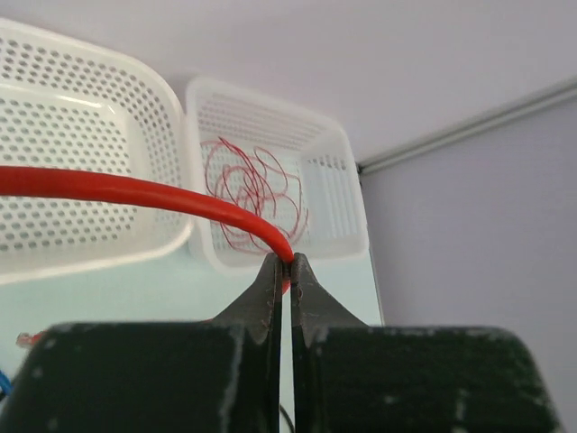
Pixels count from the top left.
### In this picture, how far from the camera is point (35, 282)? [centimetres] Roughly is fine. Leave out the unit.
36

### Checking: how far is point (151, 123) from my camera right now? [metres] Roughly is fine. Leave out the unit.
0.46

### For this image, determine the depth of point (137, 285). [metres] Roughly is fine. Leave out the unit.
0.44

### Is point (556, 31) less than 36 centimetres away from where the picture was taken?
No

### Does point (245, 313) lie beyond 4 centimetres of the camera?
Yes

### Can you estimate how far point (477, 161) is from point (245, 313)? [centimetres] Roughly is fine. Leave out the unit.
80

